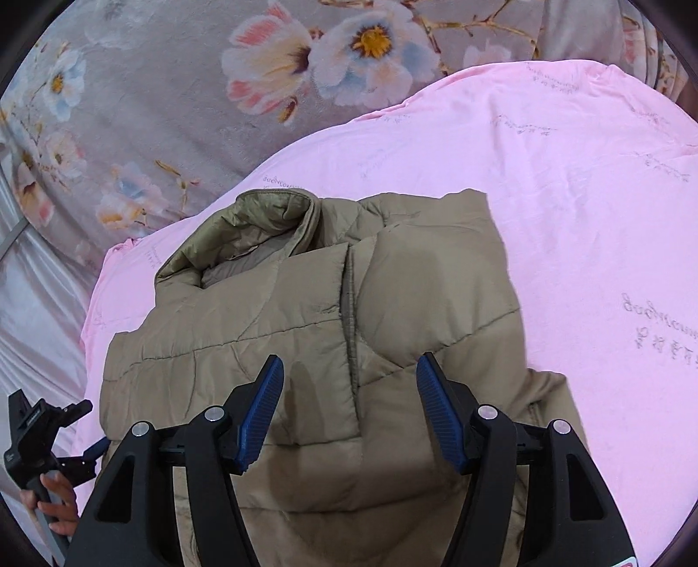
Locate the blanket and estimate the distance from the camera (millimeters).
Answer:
(153,109), 311 millimeters

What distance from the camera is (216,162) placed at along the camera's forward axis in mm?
457

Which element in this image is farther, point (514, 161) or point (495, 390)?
point (514, 161)

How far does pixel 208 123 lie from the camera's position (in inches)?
14.87

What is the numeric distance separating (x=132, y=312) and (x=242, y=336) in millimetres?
437

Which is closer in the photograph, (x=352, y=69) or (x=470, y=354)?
(x=470, y=354)

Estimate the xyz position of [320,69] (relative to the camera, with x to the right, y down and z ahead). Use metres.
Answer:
(-0.050, -0.372, 0.336)

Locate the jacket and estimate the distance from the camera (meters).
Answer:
[314, 332], 0.146 meters

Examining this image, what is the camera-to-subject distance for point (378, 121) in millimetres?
376

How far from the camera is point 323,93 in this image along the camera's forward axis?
38.1 cm

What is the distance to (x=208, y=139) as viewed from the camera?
16.01 inches

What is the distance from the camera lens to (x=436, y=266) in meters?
0.14

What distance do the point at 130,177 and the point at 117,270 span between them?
23.4cm

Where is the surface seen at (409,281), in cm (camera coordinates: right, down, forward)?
(3.3, -0.7, 14.8)

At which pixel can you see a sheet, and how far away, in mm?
[567,262], 143 mm

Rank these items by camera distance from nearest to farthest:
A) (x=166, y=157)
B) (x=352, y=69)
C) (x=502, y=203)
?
1. (x=502, y=203)
2. (x=352, y=69)
3. (x=166, y=157)

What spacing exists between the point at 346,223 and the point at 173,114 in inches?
16.83

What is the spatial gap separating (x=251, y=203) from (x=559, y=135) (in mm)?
366

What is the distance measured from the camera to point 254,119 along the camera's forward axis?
39.8 cm

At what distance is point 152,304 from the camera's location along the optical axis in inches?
15.71
